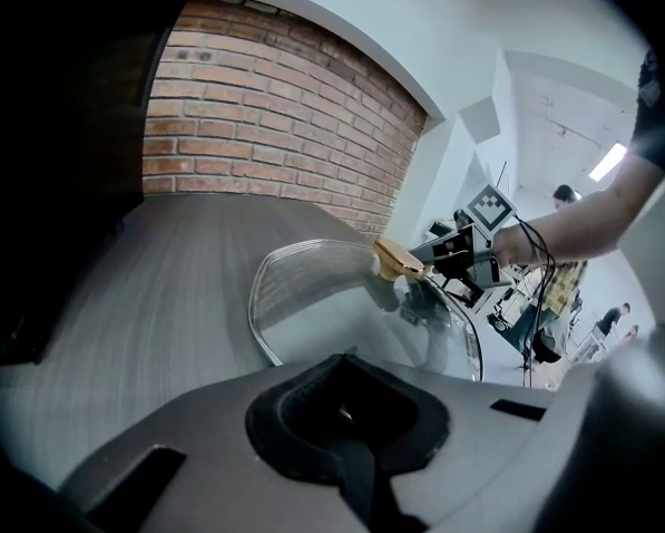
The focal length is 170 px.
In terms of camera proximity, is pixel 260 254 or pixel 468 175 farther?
pixel 468 175

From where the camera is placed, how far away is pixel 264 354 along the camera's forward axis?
114mm

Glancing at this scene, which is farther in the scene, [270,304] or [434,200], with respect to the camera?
[434,200]

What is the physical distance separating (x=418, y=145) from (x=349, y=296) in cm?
108.1

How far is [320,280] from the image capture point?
0.21 m

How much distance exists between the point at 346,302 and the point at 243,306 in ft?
0.36

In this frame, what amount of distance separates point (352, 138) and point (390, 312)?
751 mm

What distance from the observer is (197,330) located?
0.11 metres

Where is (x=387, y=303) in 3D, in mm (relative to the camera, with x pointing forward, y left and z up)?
(205, -70, -48)

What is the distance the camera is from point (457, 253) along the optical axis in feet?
0.77

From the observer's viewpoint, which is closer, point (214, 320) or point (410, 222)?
point (214, 320)

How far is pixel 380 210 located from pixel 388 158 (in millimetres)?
292

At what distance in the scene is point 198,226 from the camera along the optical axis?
25.9 centimetres

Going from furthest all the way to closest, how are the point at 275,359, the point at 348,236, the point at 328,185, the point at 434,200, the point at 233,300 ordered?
the point at 434,200, the point at 328,185, the point at 348,236, the point at 233,300, the point at 275,359

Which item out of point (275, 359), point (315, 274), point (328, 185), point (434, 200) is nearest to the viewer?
point (275, 359)

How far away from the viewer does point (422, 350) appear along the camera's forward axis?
0.15 metres

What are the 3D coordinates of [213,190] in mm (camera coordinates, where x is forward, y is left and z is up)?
(476, 401, 257)

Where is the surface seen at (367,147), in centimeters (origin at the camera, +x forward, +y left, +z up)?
(68.4, -15.5, 55.6)

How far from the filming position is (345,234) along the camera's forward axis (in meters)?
0.42

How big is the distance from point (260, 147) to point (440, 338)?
2.276 ft

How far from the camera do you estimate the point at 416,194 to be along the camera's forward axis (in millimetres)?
871

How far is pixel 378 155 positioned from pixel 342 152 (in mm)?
215

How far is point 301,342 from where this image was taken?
0.14 m
